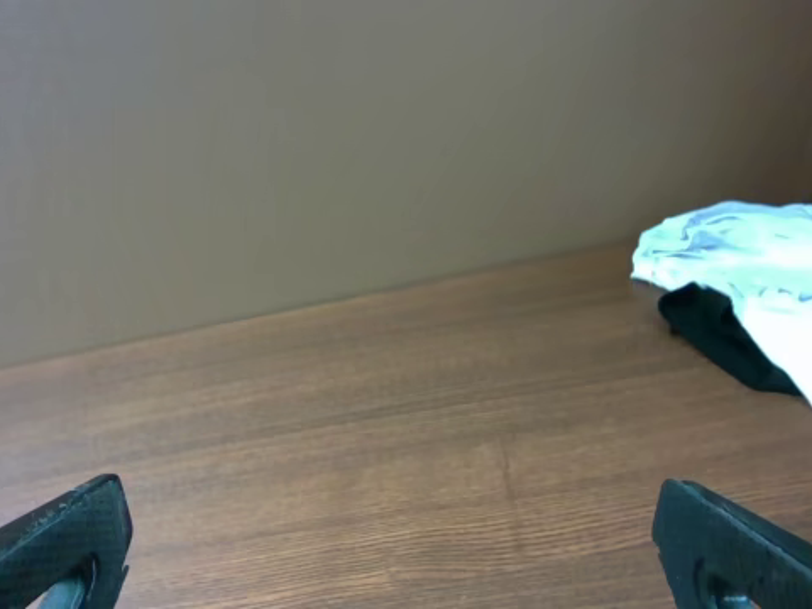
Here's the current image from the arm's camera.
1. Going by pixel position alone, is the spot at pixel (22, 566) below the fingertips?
Yes.
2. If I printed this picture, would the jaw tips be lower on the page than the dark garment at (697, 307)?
Yes.
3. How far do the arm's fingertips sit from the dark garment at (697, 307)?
Distance is 42.4 centimeters.
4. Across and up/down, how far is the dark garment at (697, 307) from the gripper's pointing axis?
Move the gripper 23.6 centimeters right and 11.6 centimeters down.
